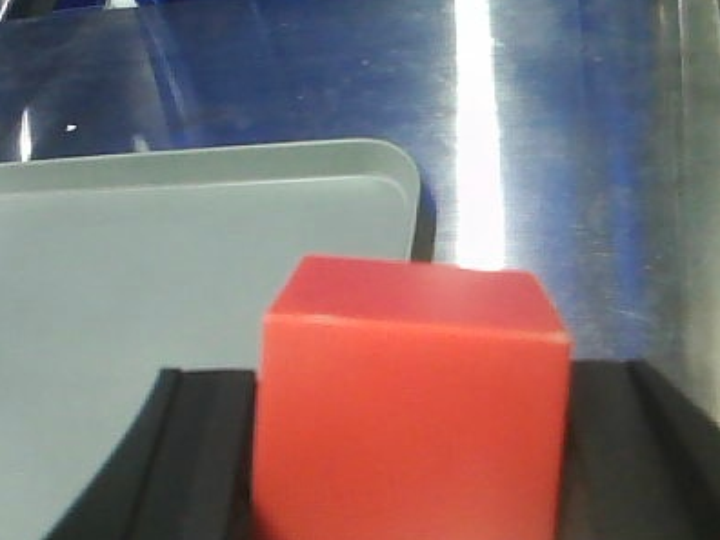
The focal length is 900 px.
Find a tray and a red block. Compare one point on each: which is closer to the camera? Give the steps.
Tray: at (48, 284), depth ≈ 41.7 cm
Red block: at (411, 395), depth ≈ 9.7 cm
Compare the depths: 9.7 < 41.7
Closer: red block
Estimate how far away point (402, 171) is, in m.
0.398
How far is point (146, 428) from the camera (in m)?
0.099
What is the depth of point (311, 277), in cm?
11.4
